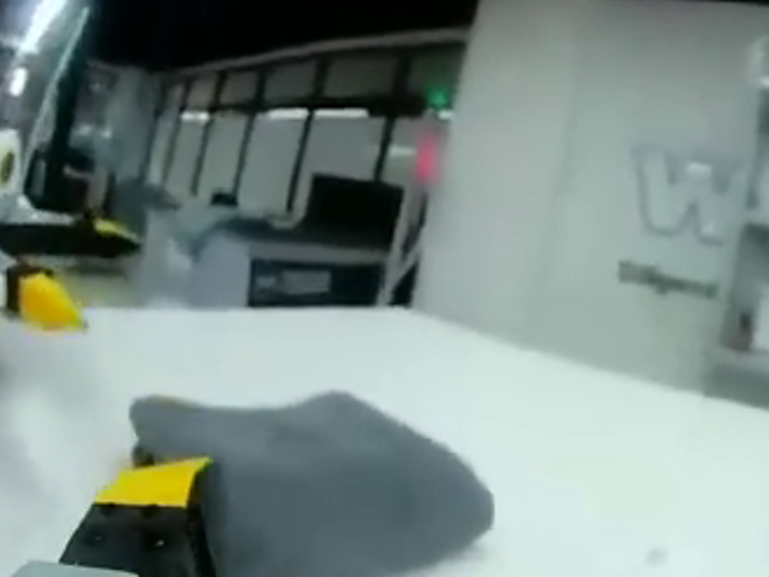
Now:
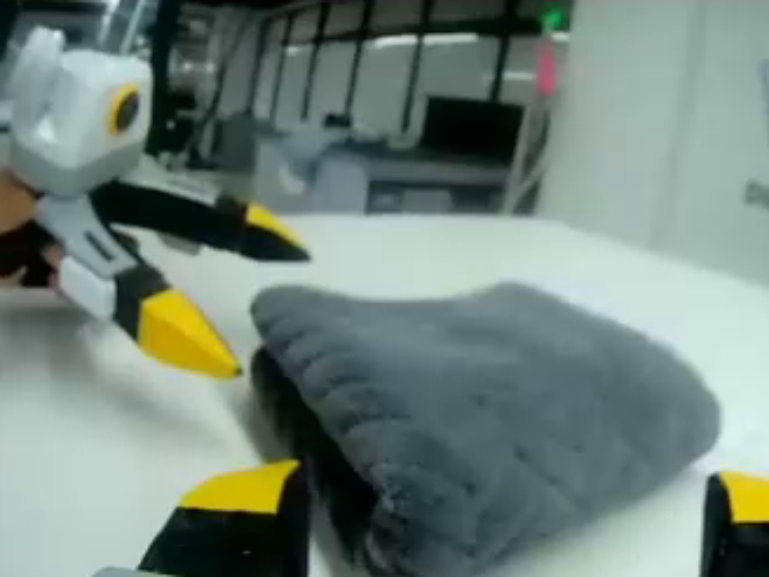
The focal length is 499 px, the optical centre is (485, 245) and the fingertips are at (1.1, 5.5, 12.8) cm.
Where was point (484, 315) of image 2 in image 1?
[307, 423]
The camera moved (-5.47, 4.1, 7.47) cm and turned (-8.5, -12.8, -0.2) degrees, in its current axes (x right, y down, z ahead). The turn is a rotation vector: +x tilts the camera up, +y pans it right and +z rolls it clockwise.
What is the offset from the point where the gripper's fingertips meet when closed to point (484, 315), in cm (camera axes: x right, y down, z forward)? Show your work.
In image 1: (307, 423)
Lens distortion: too large to triangulate
Depth ≈ 26.3 cm
Right of the camera = (x - centre x) · depth / focal length = (484 - 485) · 26.3 / 499 = -0.1 cm
Down from the camera = (y - centre y) · depth / focal length = (315 - 245) · 26.3 / 499 = 3.7 cm
From the fingertips = (right, down, depth) - fingertips = (-0.1, 3.7, 26.3) - (1.1, 5.5, 12.8) = (-1.2, -1.8, 13.5) cm
Is that point where the fingertips would close? no
